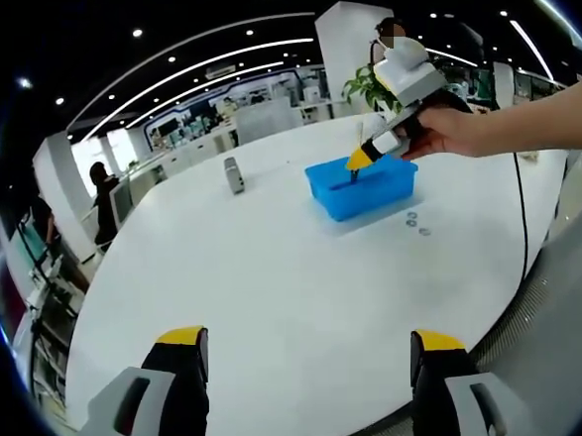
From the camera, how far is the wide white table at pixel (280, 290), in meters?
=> Around 0.233 meters.
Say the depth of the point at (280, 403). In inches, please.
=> Around 4.9 inches.
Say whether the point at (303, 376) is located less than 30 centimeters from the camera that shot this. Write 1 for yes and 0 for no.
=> 1
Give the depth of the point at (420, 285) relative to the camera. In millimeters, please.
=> Around 183 millimeters.
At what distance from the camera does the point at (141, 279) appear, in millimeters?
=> Around 321 millimeters.
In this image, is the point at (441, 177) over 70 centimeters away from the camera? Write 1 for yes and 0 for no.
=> 0
